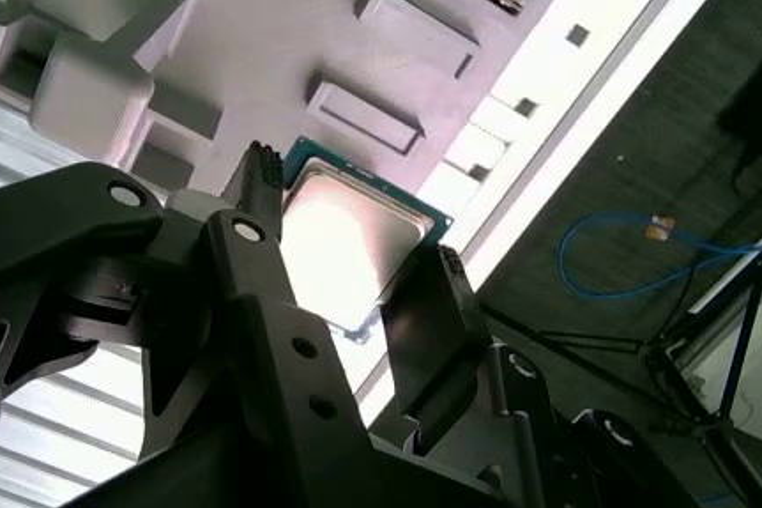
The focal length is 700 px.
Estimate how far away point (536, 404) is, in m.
0.11
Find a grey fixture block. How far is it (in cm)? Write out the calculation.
Pixel: (398, 20)
Edge pixels: (365, 1), (470, 63)
Size in the image = √((470 − 365)² + (63 − 1)²) = 122 px
Real size ≈ 5.6 cm
Distance = focal length × real size / size in the image = 700 × 5.6 / 122 = 32.1 cm
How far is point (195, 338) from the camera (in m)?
0.11
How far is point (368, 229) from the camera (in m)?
0.15
